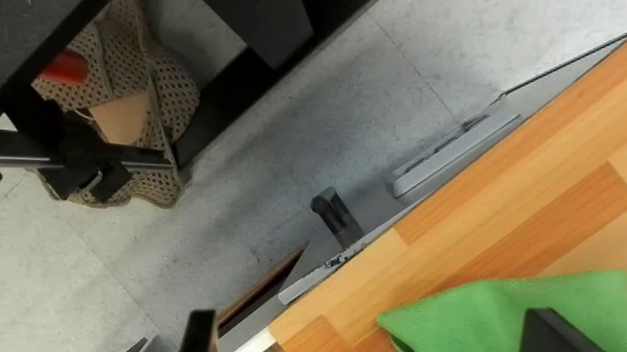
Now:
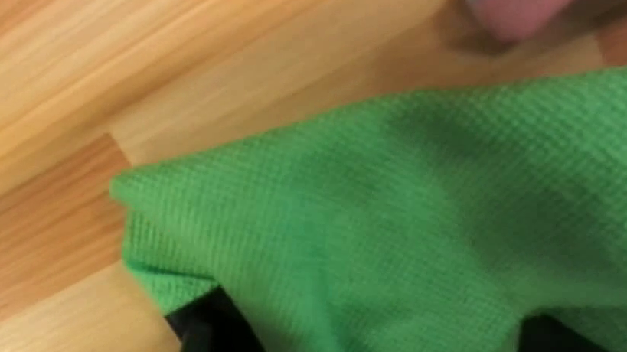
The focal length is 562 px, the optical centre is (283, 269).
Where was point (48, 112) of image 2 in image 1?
[575, 172]
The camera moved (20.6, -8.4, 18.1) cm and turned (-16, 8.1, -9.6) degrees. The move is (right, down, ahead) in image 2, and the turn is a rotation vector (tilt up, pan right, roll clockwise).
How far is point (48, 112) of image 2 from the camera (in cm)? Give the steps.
Match in image 1: (575, 172)
Lens distortion: small
Without the rotation = (575, 172) rotated by (16, -8.1, 9.6) degrees = (523, 57)
Shift in x = 523 − 48 = 475 px
Pixels from centre = 523 − 283 = 240 px
Depth = (focal length × move right − pixels from centre × move ahead) / shift = (562 × 20.6 − 240 × 18.1) / 475 = (11577.2 − 4344) / 475 = 7233.2 / 475 = 15.2 cm
